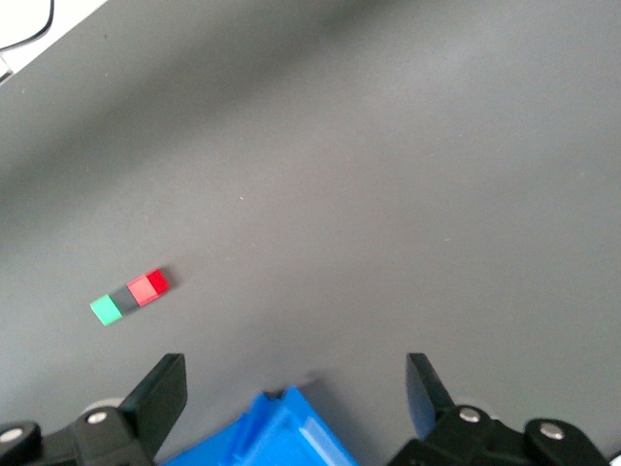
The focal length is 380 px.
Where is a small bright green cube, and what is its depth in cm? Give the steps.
Location: (104, 308)
Edges: (98, 299), (113, 321)
Apparent size = √((113 − 98)² + (321 − 299)²) = 27 px
Real size ≈ 4.0 cm
Depth = focal length × real size / apparent size = 380 × 4.0 / 27 = 56.3 cm
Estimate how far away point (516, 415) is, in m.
0.563
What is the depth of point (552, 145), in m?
0.483
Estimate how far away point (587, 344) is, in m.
0.533
